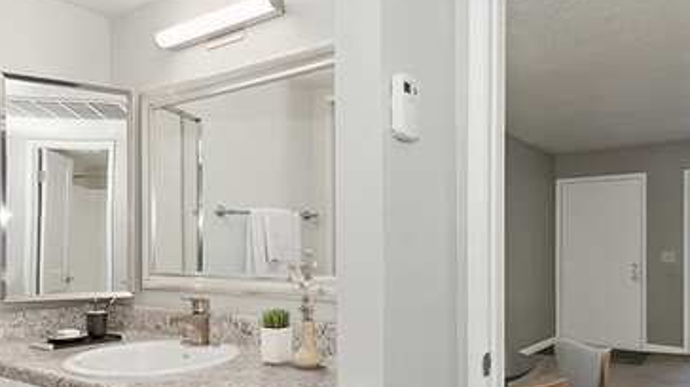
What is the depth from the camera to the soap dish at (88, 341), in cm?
184.3
